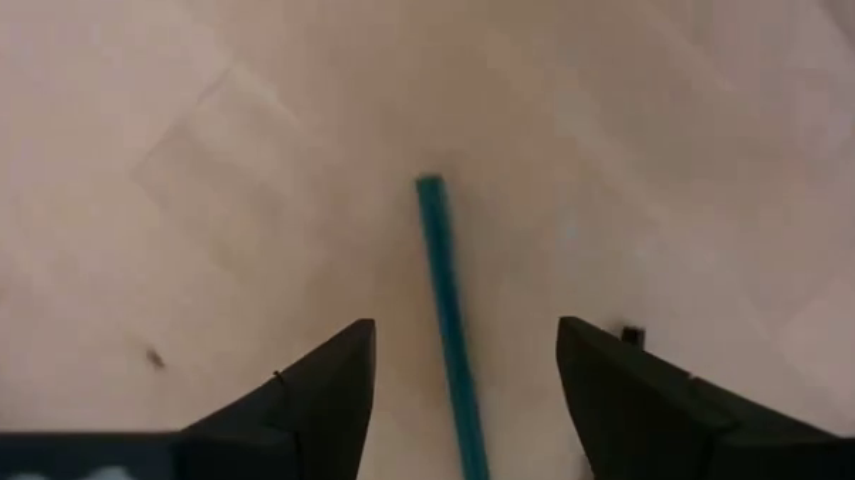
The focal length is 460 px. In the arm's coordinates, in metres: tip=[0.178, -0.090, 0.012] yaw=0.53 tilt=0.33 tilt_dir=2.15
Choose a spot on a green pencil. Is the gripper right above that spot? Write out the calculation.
Green pencil: at (438, 256)
Going straight down, the gripper lands at: (459, 320)
Error right in the picture ≈ -0.007 m
Error up in the picture ≈ 0.018 m
Picture right, in the arm's axes = (cos(yaw), sin(yaw)) = (cos(0.53), sin(0.53)) = (0.863, 0.506)
Picture up, in the arm's axes = (-sin(yaw), cos(yaw)) = (-0.506, 0.863)
Move = error right × picture right + error up × picture up = -0.007 × (0.863, 0.506) + 0.018 × (-0.506, 0.863) = (-0.015, 0.012) m
Target = tip + move = (0.178, -0.090) + (-0.015, 0.012) = (0.163, -0.078) m
Distance to move = √((-0.015)² + 0.012²) = 0.019 m
Lined up (within 0.02 m)? 0.019 < 0.02, so yes
